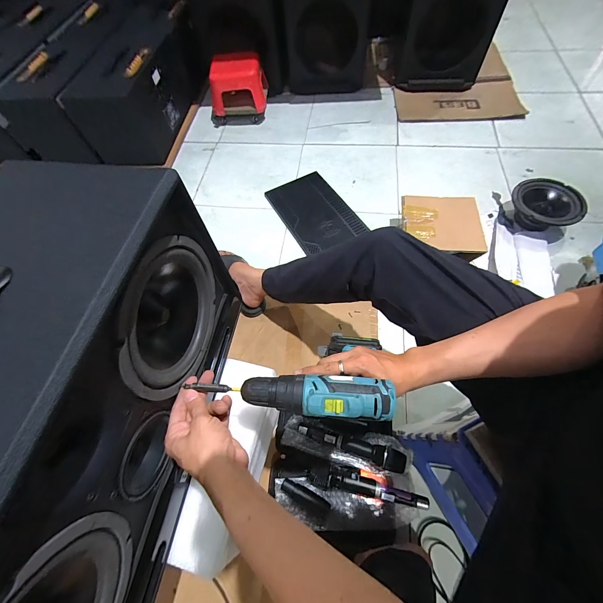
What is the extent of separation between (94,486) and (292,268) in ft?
1.77

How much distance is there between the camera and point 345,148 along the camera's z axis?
4.307ft

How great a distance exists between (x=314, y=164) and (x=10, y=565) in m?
1.34

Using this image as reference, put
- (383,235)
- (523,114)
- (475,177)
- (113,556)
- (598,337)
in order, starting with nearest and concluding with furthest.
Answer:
1. (113,556)
2. (598,337)
3. (383,235)
4. (475,177)
5. (523,114)

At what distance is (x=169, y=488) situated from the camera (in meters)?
0.41

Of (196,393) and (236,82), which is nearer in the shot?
(196,393)

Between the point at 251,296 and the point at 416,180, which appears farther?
the point at 416,180

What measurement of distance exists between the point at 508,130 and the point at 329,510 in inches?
64.20

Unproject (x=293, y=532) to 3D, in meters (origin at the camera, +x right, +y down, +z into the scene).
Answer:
(-0.008, 0.222, 0.274)

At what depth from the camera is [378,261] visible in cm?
49.8

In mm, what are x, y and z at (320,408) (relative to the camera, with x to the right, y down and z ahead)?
(23, 131, 352)

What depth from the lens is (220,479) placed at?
29.5 centimetres

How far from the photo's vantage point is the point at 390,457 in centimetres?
62.9

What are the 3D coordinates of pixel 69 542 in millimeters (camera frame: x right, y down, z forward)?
(-203, 210, 246)

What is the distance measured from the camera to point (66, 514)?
0.24m

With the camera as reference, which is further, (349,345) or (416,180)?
(416,180)

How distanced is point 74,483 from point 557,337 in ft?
1.74

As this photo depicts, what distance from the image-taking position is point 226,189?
46.67 inches

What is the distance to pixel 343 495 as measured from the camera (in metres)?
0.64

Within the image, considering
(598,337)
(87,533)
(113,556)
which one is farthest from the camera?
(598,337)

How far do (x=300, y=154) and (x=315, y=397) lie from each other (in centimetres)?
121.9

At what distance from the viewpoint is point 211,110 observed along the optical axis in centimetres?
143.3

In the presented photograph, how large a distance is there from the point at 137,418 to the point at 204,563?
0.24 meters
